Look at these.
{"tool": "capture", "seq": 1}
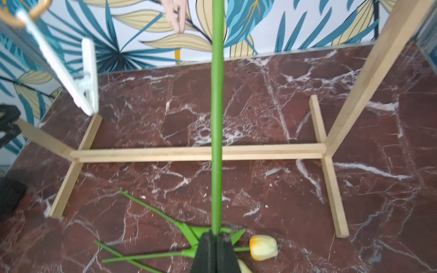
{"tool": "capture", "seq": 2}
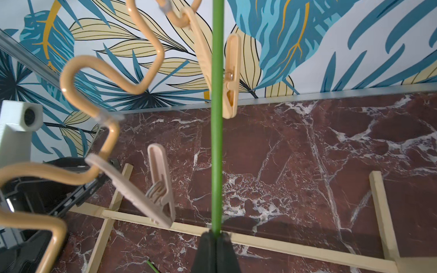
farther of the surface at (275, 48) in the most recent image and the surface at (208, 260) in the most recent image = The surface at (275, 48) in the most recent image
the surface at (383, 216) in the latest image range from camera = 0.317 metres
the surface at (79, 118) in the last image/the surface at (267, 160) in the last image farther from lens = The surface at (79, 118) in the last image
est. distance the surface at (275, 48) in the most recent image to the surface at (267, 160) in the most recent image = 0.239 metres
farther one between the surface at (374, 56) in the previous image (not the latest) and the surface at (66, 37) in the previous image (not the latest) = The surface at (66, 37) in the previous image (not the latest)
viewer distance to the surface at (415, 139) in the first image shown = 0.383 metres
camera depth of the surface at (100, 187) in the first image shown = 0.468 metres
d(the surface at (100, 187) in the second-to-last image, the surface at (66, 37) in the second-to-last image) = 0.513 metres
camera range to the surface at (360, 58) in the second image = 0.417 metres
